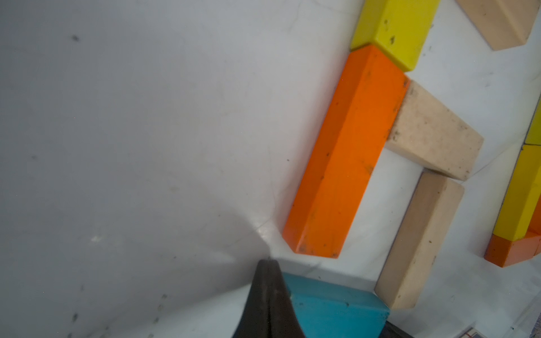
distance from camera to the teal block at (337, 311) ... 4 in
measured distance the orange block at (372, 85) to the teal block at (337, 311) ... 4 in
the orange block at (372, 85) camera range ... 3 in
